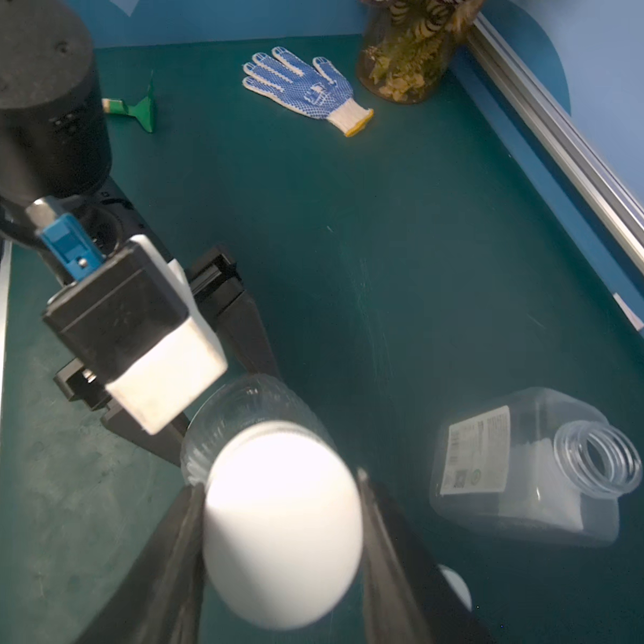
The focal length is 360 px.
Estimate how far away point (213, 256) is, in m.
0.213
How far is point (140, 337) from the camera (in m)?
0.102
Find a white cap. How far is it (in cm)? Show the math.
Pixel: (281, 502)
Edges: (204, 523), (362, 527)
Size in pixels = √((362 - 204)² + (527 - 523)²) = 158 px
True size ≈ 3.7 cm
Depth = focal length · true size / size in pixels = 360 · 3.7 / 158 = 8.4 cm
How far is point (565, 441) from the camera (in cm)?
22.5
